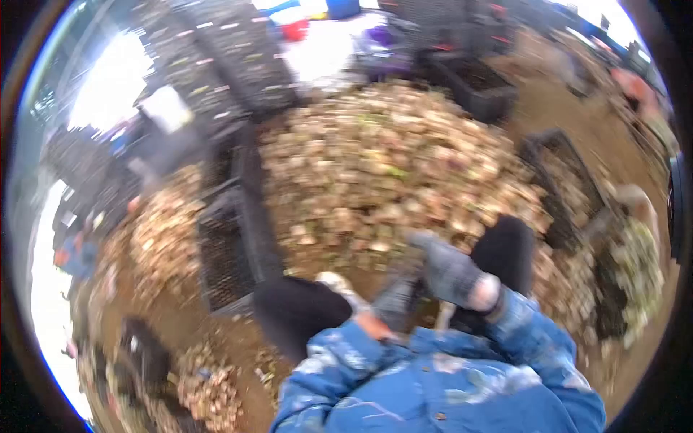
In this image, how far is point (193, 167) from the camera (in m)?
1.08

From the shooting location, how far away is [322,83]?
121.5 centimetres

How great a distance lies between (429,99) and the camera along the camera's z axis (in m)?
0.83

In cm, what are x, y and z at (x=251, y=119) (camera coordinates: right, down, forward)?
(-54.2, -49.4, 107.4)

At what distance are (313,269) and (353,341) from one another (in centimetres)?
61.4

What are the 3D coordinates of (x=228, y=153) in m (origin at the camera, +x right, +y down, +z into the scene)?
(-0.670, -0.309, 1.080)

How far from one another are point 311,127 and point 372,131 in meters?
0.38

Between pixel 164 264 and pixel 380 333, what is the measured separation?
141.5 cm

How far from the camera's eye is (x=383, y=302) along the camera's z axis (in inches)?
11.26

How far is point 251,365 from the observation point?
0.71 m

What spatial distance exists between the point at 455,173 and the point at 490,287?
49.9 centimetres

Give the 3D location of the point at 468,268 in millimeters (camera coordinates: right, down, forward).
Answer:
(167, 83, 269)

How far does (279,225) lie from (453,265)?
79.6 cm

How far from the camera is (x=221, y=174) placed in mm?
1061

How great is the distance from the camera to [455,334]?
14.72 inches

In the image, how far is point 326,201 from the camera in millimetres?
868

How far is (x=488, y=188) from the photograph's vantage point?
639 millimetres
